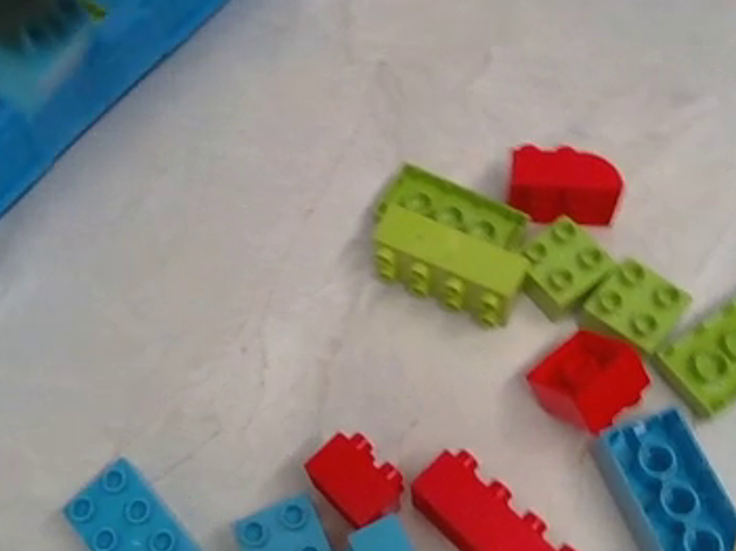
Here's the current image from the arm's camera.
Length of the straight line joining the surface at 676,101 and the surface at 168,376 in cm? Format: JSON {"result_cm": 27.6}
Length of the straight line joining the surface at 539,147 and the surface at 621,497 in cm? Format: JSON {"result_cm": 16.9}
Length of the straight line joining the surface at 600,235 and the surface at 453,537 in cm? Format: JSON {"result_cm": 15.3}
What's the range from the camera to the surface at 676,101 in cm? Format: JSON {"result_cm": 41.0}
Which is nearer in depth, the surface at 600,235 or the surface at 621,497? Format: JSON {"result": "surface at 621,497"}
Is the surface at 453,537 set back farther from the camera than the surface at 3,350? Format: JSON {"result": false}
